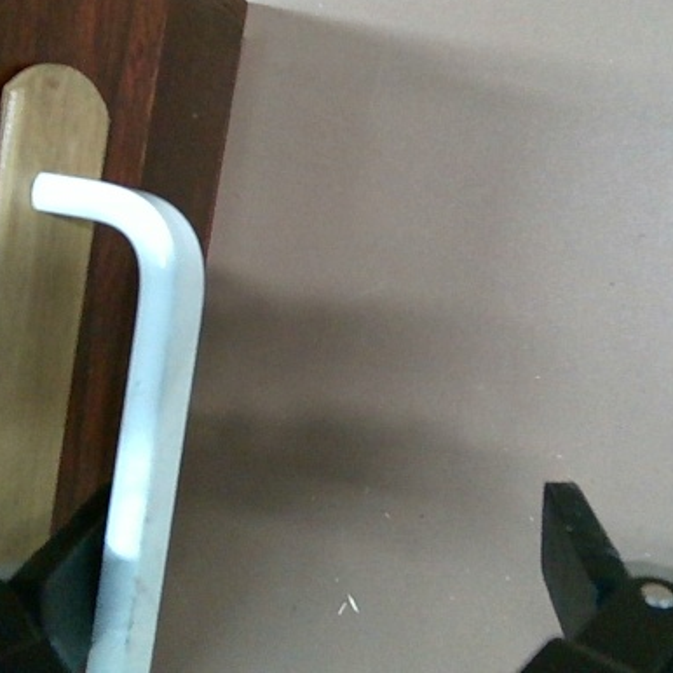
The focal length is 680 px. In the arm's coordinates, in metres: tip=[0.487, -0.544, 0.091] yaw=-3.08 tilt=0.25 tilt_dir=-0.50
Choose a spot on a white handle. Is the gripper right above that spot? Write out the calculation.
White handle: pixel (161, 236)
Spot straight below the gripper: (415, 431)
Offset right in the picture: about -0.018 m
Offset up in the picture: about 0.065 m
Picture right, in the arm's axes = (cos(yaw), sin(yaw)) = (cos(-3.08), sin(-3.08)) = (-0.998, -0.062)
Picture up, in the arm's axes = (-sin(yaw), cos(yaw)) = (0.062, -0.998)
Move = offset right * picture right + offset up * picture up = -0.018 * (-0.998, -0.062) + 0.065 * (0.062, -0.998) = (0.022, -0.064) m
New position = tip + move = (0.487, -0.544) + (0.022, -0.064) = (0.509, -0.608) m
Distance to move = sqrt(0.022^2 + (-0.064)^2) = 0.068 m
Lined up (within 0.02 m)? 0.068 >= 0.02, so no
